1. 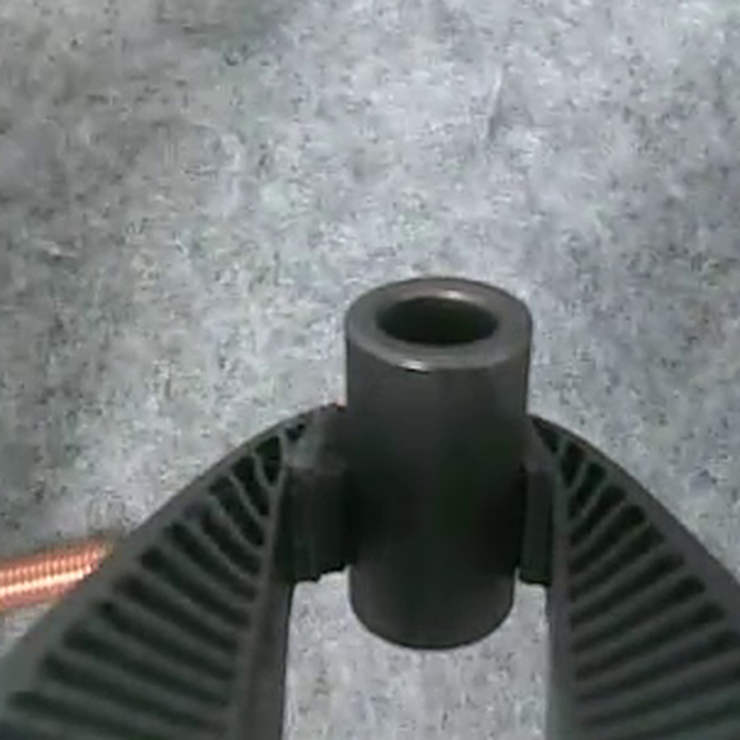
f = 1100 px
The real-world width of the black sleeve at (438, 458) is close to 2 cm.
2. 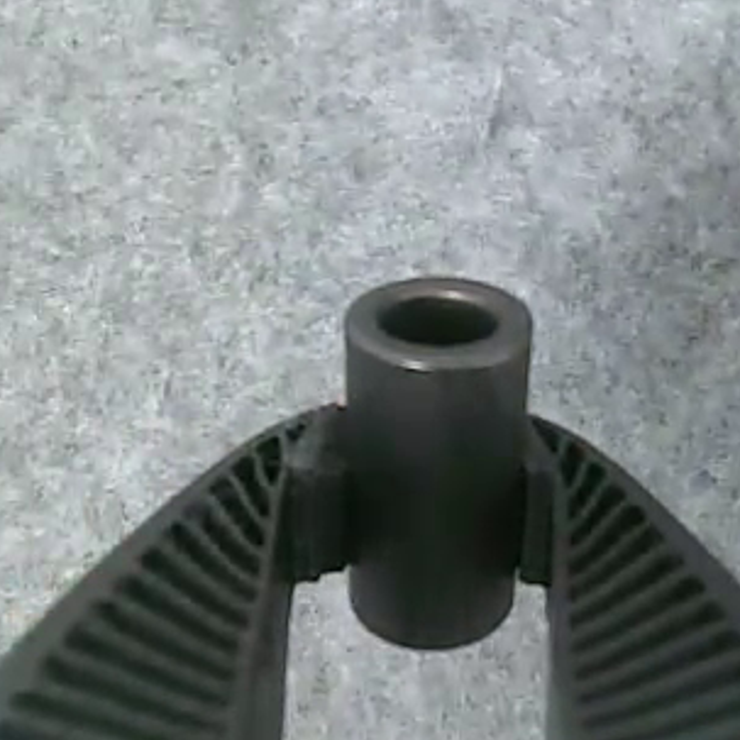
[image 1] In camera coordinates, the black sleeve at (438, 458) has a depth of 11 cm.
